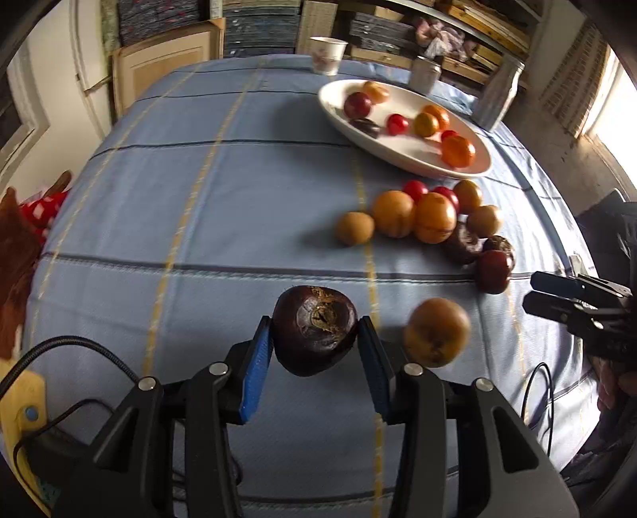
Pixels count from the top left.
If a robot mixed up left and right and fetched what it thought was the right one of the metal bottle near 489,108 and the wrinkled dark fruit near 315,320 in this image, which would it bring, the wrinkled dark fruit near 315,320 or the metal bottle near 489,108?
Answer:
The wrinkled dark fruit
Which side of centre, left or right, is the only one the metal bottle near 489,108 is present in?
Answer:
Right
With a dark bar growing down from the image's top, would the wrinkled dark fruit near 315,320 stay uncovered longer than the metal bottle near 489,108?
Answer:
Yes
